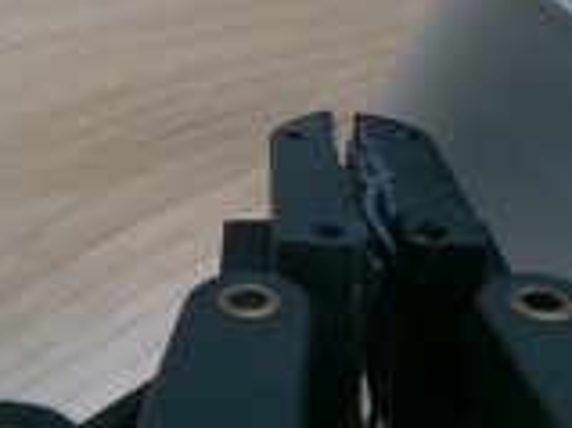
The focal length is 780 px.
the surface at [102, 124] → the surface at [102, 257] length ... 4.3 cm
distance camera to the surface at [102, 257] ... 17.0 cm
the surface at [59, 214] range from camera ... 17.3 cm
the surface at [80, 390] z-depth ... 14.7 cm
